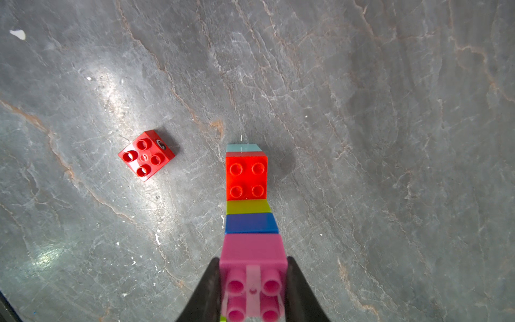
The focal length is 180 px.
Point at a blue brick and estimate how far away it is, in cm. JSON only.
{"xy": [240, 223], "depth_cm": 10.9}
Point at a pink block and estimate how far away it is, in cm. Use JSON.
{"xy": [253, 258], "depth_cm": 8.4}
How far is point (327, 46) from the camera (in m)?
0.177
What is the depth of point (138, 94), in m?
0.167
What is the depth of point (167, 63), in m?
0.164
